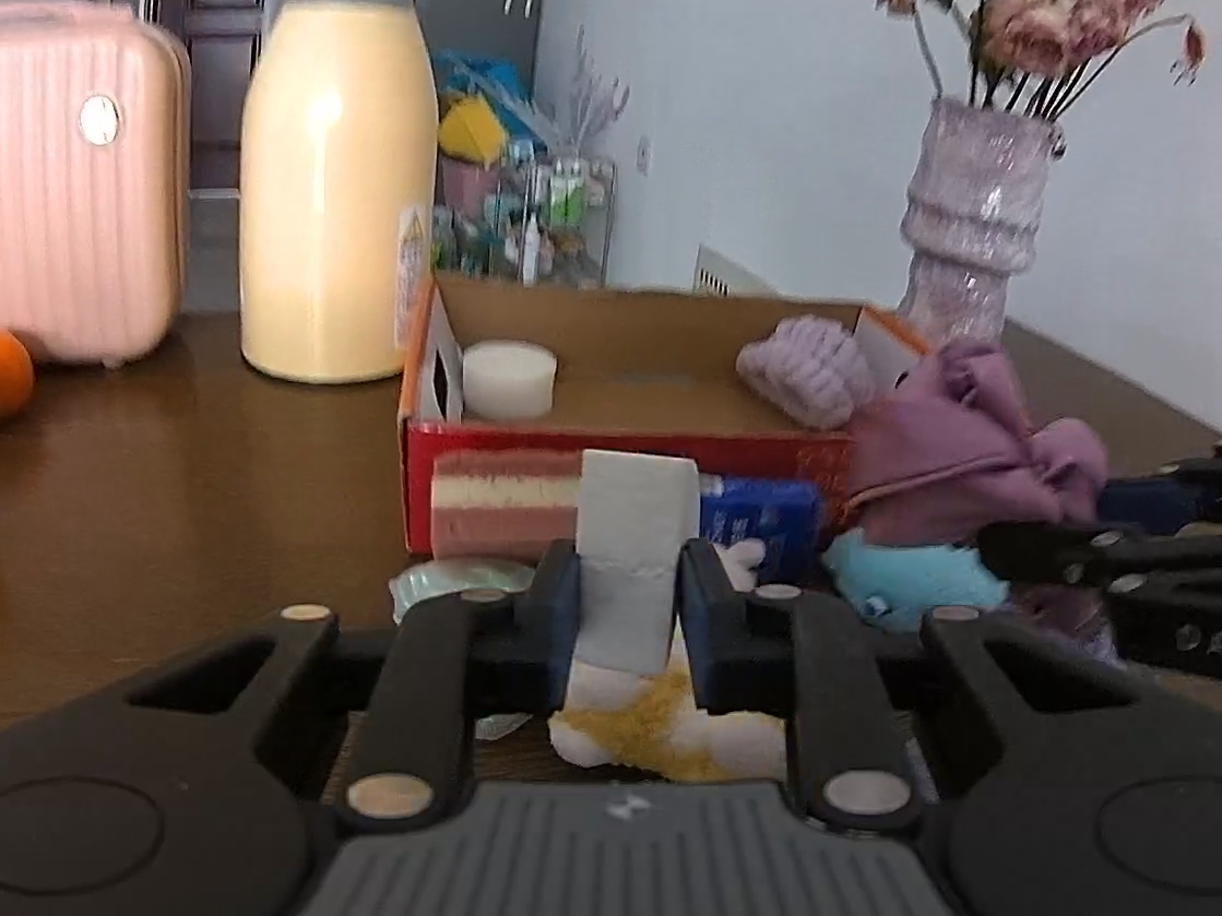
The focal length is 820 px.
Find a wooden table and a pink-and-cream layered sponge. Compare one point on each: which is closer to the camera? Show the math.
Wooden table: pixel (180, 490), depth ≈ 38.2 cm
Pink-and-cream layered sponge: pixel (508, 512), depth ≈ 27.4 cm
Compare the depths: 27.4 < 38.2
Closer to the camera: pink-and-cream layered sponge
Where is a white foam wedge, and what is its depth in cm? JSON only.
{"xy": [636, 556], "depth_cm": 13.4}
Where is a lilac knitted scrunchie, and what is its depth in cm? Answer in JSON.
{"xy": [805, 376], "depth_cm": 53.2}
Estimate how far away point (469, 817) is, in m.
0.055
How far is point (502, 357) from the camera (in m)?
0.525
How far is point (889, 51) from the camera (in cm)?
115.2
